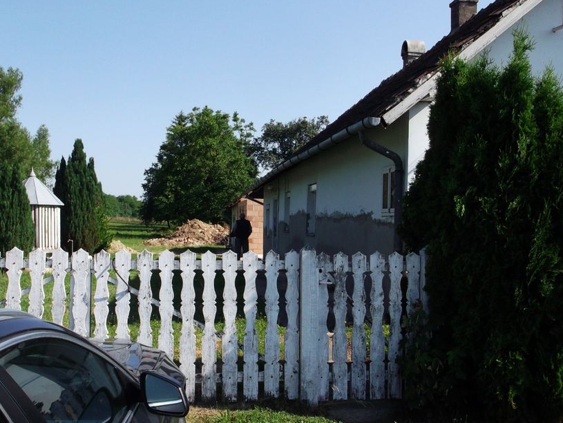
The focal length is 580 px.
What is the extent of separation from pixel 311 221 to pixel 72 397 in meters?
12.6

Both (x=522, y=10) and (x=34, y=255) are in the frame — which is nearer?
(x=34, y=255)

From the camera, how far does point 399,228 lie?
5.82 metres

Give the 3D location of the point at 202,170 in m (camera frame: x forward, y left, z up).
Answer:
(52.23, 7.11, 3.68)

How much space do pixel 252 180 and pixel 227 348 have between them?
48.8 meters

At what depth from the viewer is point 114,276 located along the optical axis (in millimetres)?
5356

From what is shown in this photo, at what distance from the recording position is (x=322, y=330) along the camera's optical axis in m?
5.40

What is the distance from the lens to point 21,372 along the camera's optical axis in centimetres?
171

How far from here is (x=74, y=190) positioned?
83.1 ft

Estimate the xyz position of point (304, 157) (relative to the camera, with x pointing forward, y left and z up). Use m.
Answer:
(12.11, -0.47, 1.11)

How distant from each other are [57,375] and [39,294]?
3.50 meters

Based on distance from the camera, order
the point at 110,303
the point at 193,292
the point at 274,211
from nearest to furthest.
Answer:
the point at 193,292
the point at 110,303
the point at 274,211

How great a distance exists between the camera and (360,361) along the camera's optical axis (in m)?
5.46

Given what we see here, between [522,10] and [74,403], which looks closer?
[74,403]

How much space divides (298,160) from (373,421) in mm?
8145

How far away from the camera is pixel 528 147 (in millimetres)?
4640

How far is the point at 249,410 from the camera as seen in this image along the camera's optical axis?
5153 mm

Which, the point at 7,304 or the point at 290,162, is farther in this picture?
the point at 290,162

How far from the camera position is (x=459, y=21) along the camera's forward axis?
41.8 feet

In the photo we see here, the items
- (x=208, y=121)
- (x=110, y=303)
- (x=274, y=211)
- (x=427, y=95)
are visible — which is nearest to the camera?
(x=427, y=95)

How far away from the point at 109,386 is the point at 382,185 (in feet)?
24.2

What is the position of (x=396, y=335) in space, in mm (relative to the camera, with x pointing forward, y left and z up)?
(5470, -1090, -1171)

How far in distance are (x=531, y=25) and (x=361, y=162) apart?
11.0 ft
